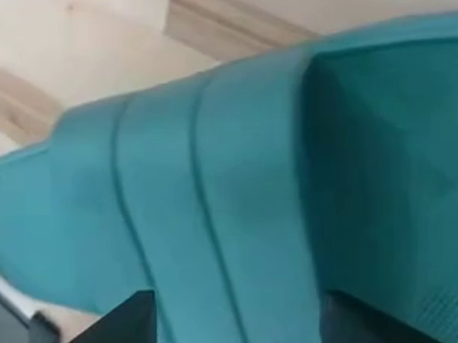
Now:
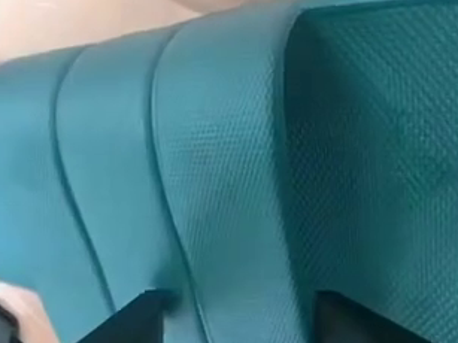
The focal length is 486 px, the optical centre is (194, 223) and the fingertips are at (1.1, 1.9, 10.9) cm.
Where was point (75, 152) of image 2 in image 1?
[132, 183]
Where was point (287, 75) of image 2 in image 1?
[305, 110]
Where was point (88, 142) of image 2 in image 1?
[144, 173]
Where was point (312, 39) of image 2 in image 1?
[325, 77]
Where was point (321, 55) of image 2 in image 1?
[333, 91]
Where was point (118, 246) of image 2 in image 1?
[168, 263]
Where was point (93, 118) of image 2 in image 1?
[147, 154]
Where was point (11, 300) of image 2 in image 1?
[55, 311]
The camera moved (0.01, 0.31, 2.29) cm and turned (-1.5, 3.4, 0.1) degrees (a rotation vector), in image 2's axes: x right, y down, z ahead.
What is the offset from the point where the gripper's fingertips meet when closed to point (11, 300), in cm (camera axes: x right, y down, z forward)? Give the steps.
In image 1: (55, 311)
Lens distortion: small
Without the rotation = (55, 311) rotated by (1.5, -3.4, -0.1) degrees = (24, 300)
Parallax in x = 24 − 11 = 13 px
Pixels from centre = 24 − 194 = -170 px
Depth = (focal length × move right − pixels from centre × move ahead) / parallax = (486 × 0.01 − (-170) × 2.29) / 13 = (4.86 − (-389.3)) / 13 = 394.16 / 13 = 30.3 cm
Right of the camera = (x − centre x) × depth / focal length = (11 − 194) × 30.3 / 486 = -11.4 cm
Down from the camera = (y − centre y) × depth / focal length = (300 − 223) × 30.3 / 486 = 4.8 cm
Offset = (right, down, depth) − fingertips = (-11.4, 4.8, 30.3) − (1.1, 1.9, 10.9) = (-12.5, 2.9, 19.4) cm
Between the fingers? no
